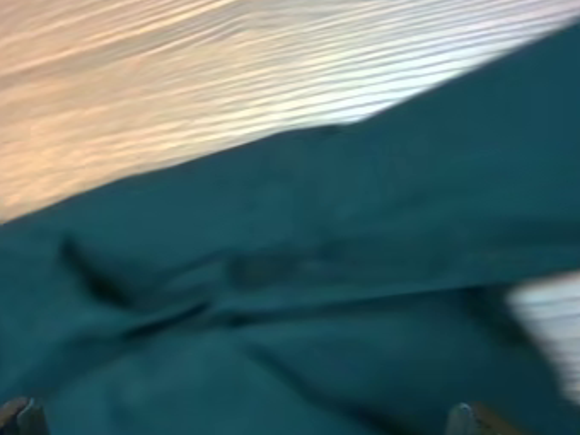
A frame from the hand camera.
If I'm looking through this camera, how far away is the point at 110,287?
a: 31.3cm
b: 92.6cm
c: 18.2cm
d: 53.8cm
a
What distance is the point at 150,415 from the camera at?
a: 29.8cm
b: 12.8cm
c: 19.5cm
a
How far away from the viewer does the point at 524,5 sit?
a: 52.5cm
b: 28.1cm
b
What's the z-distance of the point at 456,62 from the camera?
a: 55.1cm
b: 14.8cm
c: 28.6cm
d: 106.3cm
c
The point at 150,415 and the point at 110,287: distance?
a: 4.8cm
b: 3.0cm
c: 11.9cm
d: 7.6cm
d
I'm wondering how far the point at 524,5 is from the point at 229,237.
a: 18.8cm
b: 3.0cm
c: 5.5cm
d: 10.2cm
a
So is the point at 229,237 further from the camera than 20cm, would you say?
a: Yes
b: No
a
Report the depth value at the point at 145,210.
a: 31.5cm
b: 22.5cm
a
